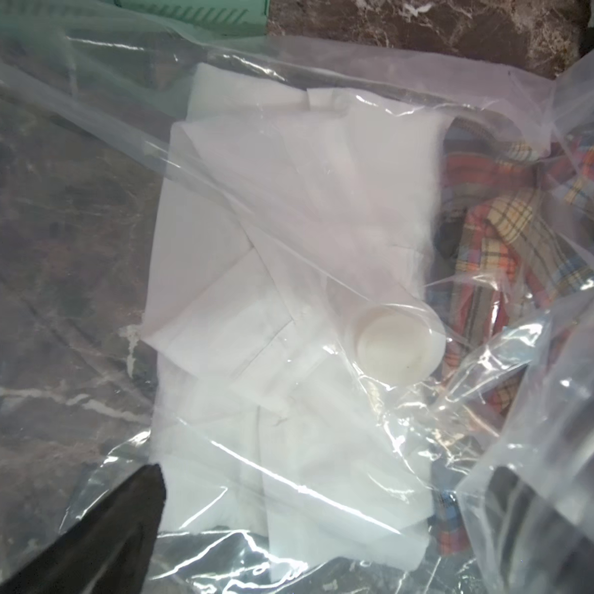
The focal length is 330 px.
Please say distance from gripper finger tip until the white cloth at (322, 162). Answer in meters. around 0.187 m
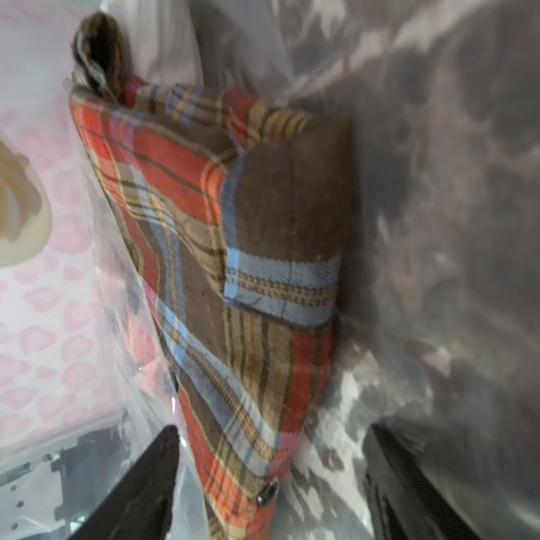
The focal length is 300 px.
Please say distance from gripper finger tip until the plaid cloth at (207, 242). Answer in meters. around 0.063 m
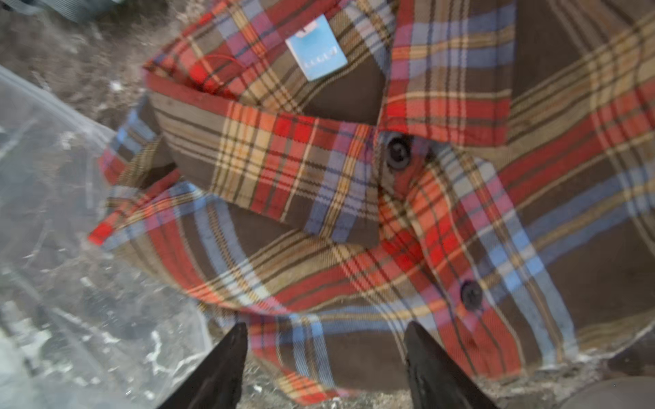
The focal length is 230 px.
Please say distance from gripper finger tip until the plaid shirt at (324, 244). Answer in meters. around 0.038 m
